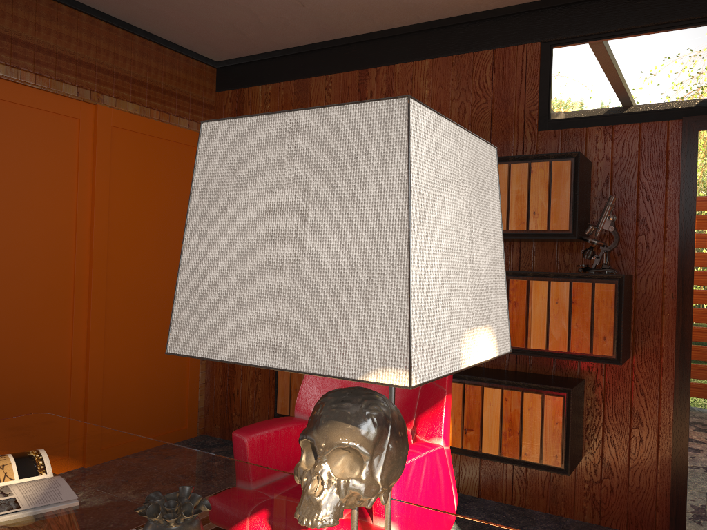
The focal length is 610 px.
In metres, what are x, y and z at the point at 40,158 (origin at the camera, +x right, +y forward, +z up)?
(-1.64, 3.21, 0.56)

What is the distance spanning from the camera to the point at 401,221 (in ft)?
1.89

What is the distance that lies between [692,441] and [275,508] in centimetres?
413

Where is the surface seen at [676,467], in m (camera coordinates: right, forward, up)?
(1.46, 2.76, -0.91)

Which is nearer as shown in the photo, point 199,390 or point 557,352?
point 557,352

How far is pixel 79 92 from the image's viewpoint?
3.36 metres

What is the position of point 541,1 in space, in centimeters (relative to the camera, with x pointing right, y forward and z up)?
(95, 309, 133)

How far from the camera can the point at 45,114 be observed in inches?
127

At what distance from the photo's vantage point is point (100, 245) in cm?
349

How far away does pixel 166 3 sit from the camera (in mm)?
3279

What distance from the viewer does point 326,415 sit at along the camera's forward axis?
0.75 m

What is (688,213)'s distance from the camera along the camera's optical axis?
9.04 ft

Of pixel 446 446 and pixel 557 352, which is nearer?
pixel 446 446

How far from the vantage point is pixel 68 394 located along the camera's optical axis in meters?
3.39

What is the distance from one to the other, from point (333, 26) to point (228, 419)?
2.60 m

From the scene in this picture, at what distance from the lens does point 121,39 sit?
356 cm

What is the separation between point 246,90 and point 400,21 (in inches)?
47.6

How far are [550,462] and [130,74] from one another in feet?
10.2

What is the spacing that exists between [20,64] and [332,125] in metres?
3.05

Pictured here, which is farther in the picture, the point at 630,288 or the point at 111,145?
the point at 111,145

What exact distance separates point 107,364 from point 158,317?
447 millimetres

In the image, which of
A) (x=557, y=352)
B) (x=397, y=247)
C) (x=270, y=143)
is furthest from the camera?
(x=557, y=352)

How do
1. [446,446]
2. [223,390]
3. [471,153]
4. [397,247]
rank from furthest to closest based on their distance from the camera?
[223,390] > [446,446] > [471,153] > [397,247]
